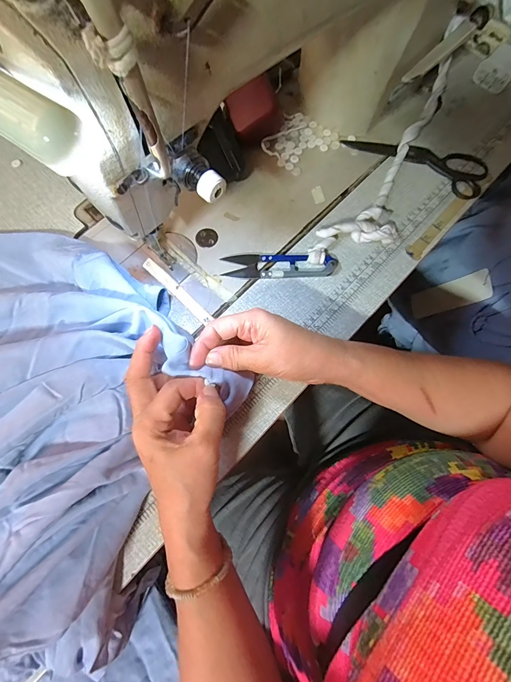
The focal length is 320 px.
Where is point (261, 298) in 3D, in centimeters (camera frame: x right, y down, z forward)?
(0.6, -4.4, 33.7)

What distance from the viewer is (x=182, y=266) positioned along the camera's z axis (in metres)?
0.346

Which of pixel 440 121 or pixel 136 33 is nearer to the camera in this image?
pixel 136 33

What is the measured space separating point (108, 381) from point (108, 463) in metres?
0.064

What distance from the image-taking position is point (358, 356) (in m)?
0.265

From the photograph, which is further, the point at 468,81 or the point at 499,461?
the point at 468,81

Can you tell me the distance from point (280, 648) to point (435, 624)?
265mm

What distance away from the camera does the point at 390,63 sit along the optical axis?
1.084ft

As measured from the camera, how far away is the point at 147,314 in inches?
10.74

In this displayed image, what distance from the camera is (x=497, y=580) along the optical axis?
192 millimetres

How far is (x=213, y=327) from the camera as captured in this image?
26.7 cm

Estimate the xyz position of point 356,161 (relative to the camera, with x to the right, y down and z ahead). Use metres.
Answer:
(0.121, -0.216, 0.387)

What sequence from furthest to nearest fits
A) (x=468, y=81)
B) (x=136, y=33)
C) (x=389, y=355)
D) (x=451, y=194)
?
(x=468, y=81)
(x=451, y=194)
(x=389, y=355)
(x=136, y=33)

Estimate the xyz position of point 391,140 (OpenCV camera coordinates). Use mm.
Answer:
(170, -250, 401)

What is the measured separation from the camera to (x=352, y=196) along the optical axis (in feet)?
1.231

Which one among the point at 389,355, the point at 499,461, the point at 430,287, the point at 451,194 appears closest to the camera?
the point at 389,355

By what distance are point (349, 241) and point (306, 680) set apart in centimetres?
47.9

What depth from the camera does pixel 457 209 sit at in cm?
37.3

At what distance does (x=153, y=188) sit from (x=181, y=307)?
0.127 m

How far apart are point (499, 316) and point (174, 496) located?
505 millimetres

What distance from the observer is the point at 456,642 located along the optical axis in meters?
0.186

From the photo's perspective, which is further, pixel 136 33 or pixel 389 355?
pixel 389 355

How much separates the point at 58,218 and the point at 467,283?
1.854 ft
